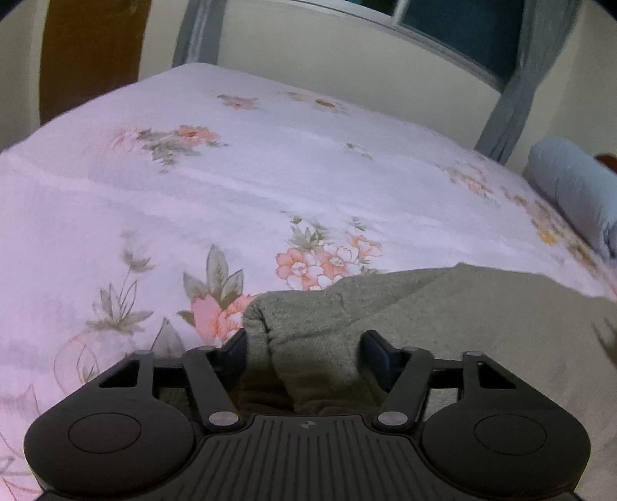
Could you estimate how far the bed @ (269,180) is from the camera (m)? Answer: 0.265 m.
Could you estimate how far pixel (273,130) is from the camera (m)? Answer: 0.387 m.
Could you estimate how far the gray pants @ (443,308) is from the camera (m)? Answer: 0.170 m.
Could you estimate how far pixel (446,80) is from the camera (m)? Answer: 1.174 m.
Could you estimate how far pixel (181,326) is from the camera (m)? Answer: 0.136 m.
